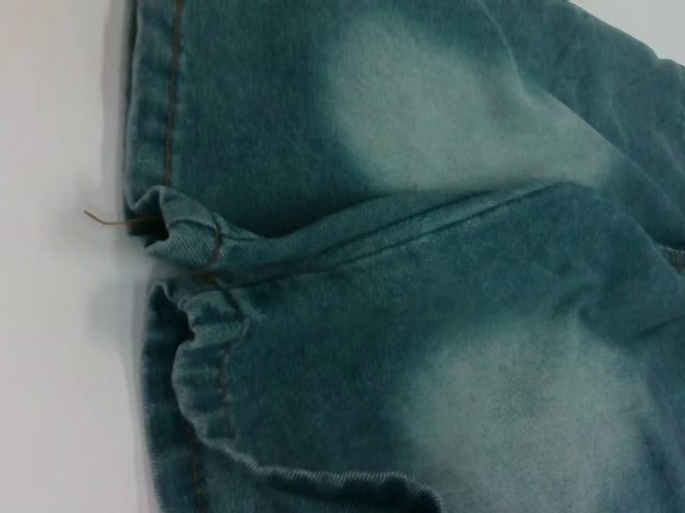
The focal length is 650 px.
Along the optical axis, the surface at [642, 406] lies beyond the surface at [131, 457] by 160mm.
The distance from the camera to the surface at [602, 162] comes out to 361mm.
distance from the surface at [637, 151] to the surface at [642, 406] is roughly 164mm
The actual distance between the surface at [602, 162] and the surface at [561, 456] is close to 162mm.
